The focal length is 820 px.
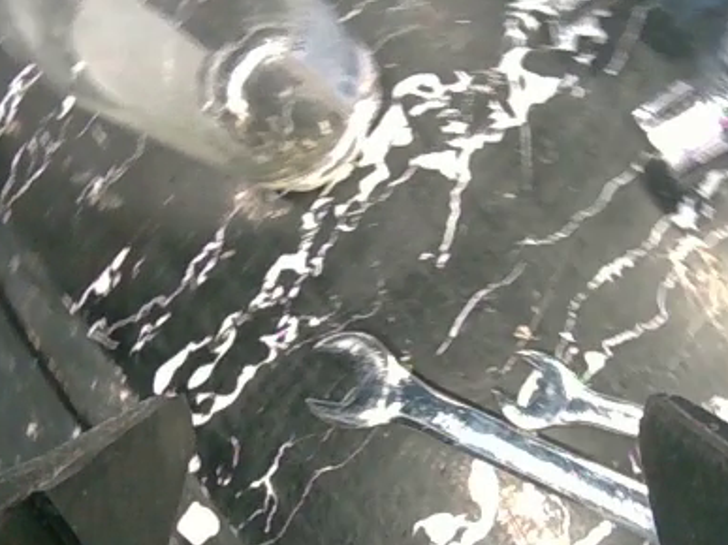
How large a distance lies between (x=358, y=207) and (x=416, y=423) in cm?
10.4

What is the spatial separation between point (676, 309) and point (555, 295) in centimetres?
4.9

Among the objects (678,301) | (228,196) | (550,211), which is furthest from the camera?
(228,196)

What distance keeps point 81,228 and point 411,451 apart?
220mm

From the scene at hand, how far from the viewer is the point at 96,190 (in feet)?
1.472

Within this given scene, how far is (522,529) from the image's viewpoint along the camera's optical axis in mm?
330

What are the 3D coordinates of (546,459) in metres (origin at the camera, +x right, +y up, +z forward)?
(0.076, -0.077, 0.328)

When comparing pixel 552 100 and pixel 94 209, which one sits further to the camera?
pixel 94 209

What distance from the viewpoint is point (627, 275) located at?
33.0cm

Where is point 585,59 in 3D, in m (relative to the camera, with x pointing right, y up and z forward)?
(0.097, 0.093, 0.352)

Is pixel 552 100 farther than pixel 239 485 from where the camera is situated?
No

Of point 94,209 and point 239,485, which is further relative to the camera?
point 94,209

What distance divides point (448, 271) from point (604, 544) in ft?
0.432

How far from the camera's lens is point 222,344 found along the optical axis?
1.318 ft

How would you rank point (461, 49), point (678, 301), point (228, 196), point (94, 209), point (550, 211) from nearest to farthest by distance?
point (678, 301)
point (550, 211)
point (461, 49)
point (228, 196)
point (94, 209)

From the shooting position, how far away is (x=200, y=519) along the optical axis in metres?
0.393

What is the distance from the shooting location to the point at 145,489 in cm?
12.7

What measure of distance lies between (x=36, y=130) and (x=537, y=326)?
30.5 cm

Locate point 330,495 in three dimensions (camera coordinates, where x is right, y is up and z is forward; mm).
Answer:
(-15, -101, 367)

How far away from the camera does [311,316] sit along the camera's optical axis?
0.385 metres

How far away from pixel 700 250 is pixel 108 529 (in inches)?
10.73

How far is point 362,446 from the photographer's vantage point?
0.364 meters

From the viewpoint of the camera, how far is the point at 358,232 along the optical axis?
38.2cm
